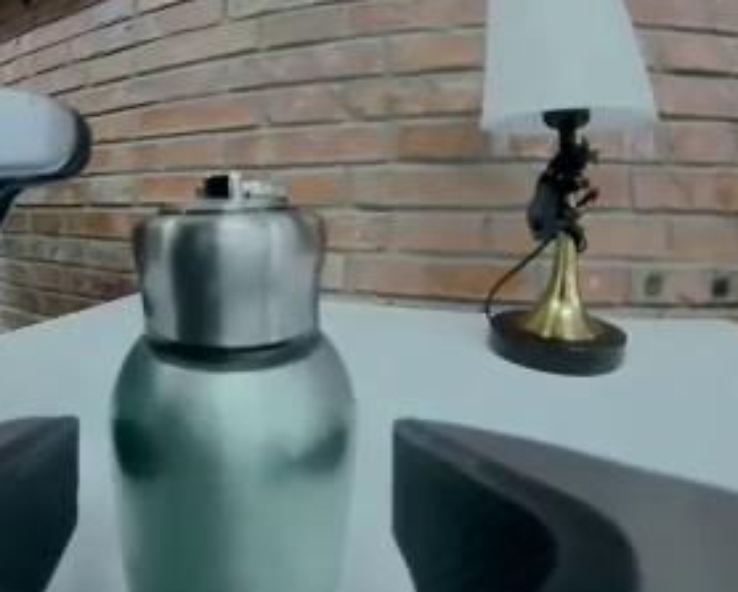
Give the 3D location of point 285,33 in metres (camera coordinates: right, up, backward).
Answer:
(-0.100, 0.383, -0.500)

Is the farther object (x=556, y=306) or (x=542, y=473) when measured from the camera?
(x=556, y=306)

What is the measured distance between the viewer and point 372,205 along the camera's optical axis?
54.6 cm

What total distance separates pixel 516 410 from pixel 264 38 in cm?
56.1

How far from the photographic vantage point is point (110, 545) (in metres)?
0.149

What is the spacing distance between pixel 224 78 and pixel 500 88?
16.13 inches

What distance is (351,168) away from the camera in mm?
538

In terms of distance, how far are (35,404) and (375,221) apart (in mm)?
451

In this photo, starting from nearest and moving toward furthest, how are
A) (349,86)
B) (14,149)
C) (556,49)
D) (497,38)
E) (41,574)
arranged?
1. (41,574)
2. (14,149)
3. (556,49)
4. (497,38)
5. (349,86)

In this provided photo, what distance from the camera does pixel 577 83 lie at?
0.293 meters

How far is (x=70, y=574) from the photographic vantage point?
0.128m

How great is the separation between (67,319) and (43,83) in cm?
57.8

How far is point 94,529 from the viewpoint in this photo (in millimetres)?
154

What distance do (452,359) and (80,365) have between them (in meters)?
0.345

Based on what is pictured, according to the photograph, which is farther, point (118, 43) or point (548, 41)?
point (118, 43)

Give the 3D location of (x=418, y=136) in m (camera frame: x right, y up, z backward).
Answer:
(0.073, 0.206, -0.520)

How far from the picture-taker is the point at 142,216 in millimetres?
589

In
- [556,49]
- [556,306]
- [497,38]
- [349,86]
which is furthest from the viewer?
[349,86]

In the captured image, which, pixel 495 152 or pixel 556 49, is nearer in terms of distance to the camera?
pixel 556 49

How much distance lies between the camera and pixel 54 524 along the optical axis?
66 mm

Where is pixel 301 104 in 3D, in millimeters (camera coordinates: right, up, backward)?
(-84, 270, -523)

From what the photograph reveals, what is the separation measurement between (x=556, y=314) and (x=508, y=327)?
0.047 metres

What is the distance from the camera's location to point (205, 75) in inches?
20.62
